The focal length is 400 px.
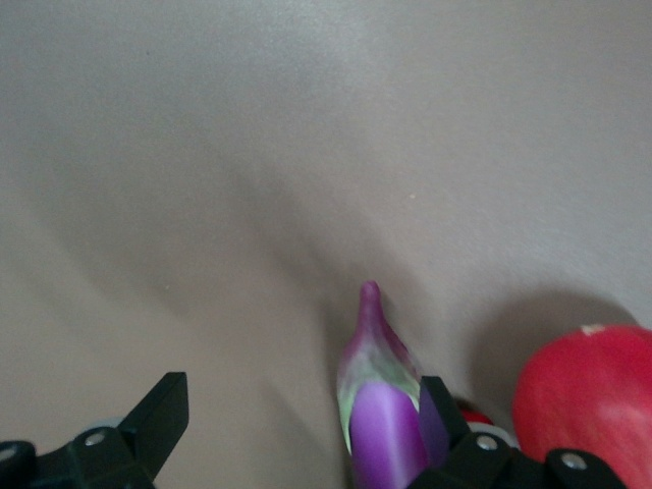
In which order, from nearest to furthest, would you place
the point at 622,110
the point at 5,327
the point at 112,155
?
the point at 622,110, the point at 112,155, the point at 5,327

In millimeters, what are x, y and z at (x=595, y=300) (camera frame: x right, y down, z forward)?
(116, 22, 170)

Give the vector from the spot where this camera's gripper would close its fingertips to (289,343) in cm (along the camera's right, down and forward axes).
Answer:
(-0.9, -1.5, 3.2)

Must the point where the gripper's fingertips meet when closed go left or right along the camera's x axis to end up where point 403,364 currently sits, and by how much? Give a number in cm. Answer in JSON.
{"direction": "right", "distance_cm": 4.1}

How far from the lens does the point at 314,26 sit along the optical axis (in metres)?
0.173

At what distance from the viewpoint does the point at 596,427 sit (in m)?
0.127

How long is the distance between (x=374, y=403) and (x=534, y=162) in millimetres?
120

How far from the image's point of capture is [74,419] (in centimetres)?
22.3

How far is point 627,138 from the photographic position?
0.159m

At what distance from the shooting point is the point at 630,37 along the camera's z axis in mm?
154

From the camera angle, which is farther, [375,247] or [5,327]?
[5,327]

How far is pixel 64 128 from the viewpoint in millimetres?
200

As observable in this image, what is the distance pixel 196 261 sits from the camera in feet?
0.649

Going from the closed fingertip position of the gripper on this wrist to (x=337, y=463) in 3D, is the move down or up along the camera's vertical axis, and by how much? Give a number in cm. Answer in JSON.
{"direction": "down", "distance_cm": 4.7}

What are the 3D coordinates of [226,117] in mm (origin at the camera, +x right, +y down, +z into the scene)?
(-48, -62, 185)

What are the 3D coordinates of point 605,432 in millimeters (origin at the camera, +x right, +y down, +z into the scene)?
(89, 59, 126)

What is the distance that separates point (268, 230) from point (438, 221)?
0.079m

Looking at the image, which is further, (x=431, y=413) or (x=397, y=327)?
(x=397, y=327)

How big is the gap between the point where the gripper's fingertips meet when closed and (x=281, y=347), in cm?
3.8

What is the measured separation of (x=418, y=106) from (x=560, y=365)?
0.385 ft

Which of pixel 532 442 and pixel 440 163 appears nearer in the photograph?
pixel 532 442

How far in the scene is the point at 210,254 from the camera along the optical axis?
0.196 meters

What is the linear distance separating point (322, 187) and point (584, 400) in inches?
5.10

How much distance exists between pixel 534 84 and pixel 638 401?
0.405ft

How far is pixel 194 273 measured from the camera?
0.653 ft

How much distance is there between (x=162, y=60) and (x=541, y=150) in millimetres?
177

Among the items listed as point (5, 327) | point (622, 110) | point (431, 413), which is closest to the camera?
point (431, 413)
